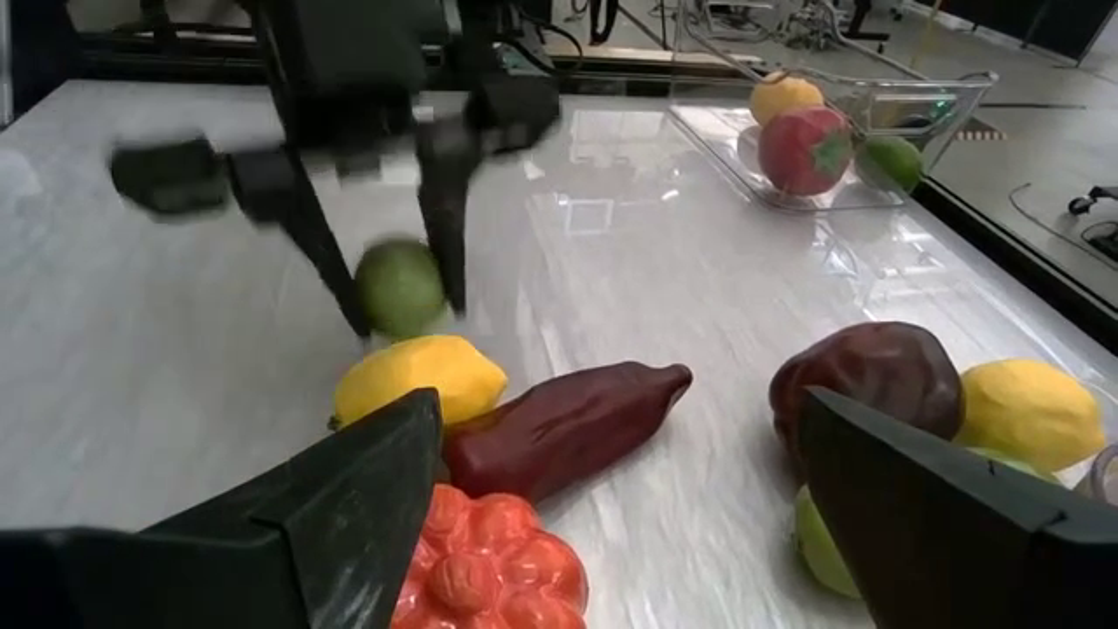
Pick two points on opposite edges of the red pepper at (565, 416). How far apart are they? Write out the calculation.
Actual size ≈ 4.3 cm
Edges: (548, 382), (594, 472)
Size in pixels = sqrt((594 - 548)^2 + (472 - 382)^2) = 101 px
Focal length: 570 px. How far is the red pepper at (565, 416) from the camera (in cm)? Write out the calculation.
Distance from the camera = focal length * actual size / size in pixels = 570 * 4.3 / 101 = 24.3 cm
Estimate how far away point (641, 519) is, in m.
0.24
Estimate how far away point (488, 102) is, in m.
0.25
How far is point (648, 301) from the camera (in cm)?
35.2
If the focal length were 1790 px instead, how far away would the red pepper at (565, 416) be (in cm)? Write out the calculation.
Distance from the camera = focal length * actual size / size in pixels = 1790 * 4.3 / 101 = 76.2 cm
